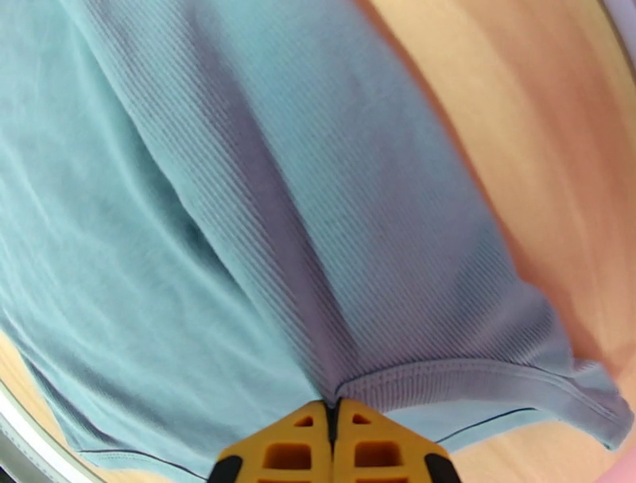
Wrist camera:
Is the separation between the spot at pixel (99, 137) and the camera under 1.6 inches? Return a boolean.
False
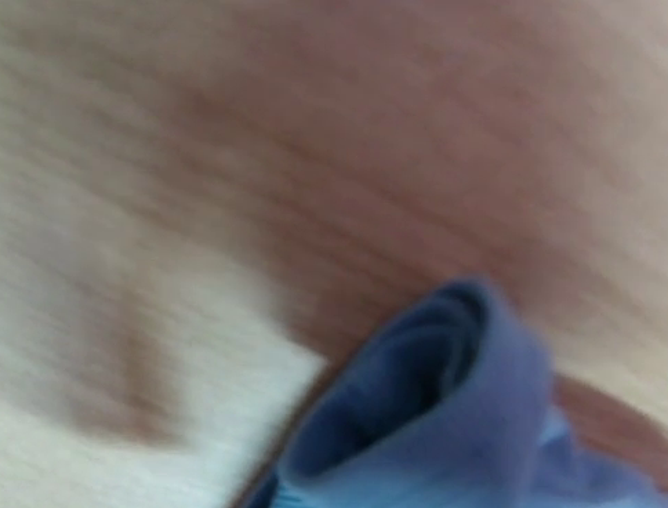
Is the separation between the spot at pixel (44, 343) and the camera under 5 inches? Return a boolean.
True
